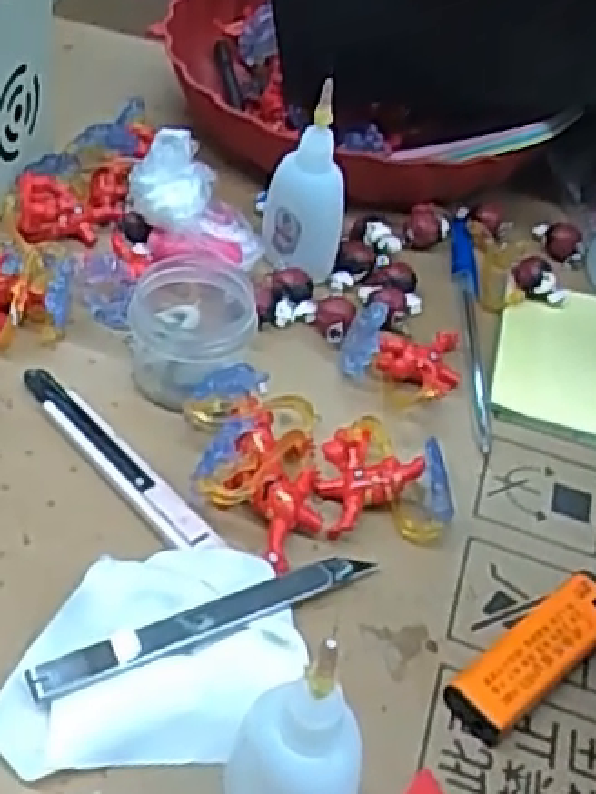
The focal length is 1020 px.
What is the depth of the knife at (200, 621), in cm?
35.8
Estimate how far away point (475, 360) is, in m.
0.49
